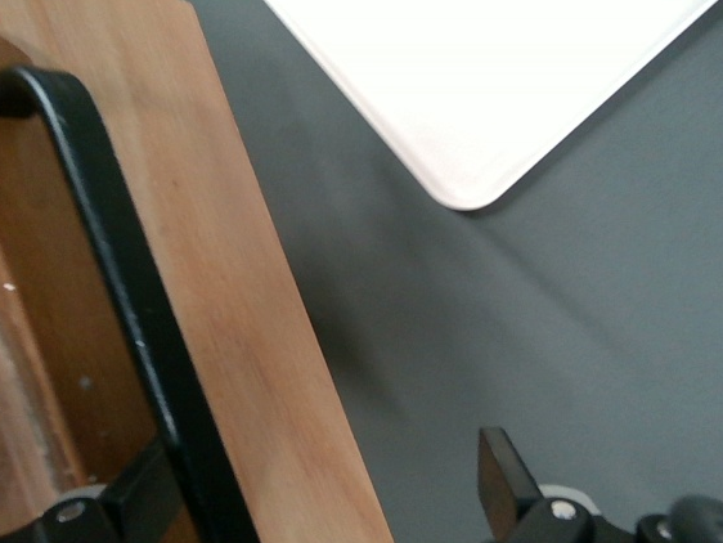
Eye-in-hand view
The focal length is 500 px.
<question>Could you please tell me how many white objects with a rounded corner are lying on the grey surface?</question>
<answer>Just one.</answer>
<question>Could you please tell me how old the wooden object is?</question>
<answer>I'm afraid I can't tell its age from a photo.</answer>
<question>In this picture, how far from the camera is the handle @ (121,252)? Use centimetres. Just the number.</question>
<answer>11.7</answer>
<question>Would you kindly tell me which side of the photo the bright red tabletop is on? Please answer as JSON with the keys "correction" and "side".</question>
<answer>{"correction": "The flat surface is grey, not bright red.", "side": "right"}</answer>
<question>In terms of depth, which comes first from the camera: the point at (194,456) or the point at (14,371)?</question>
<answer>point at (194,456)</answer>
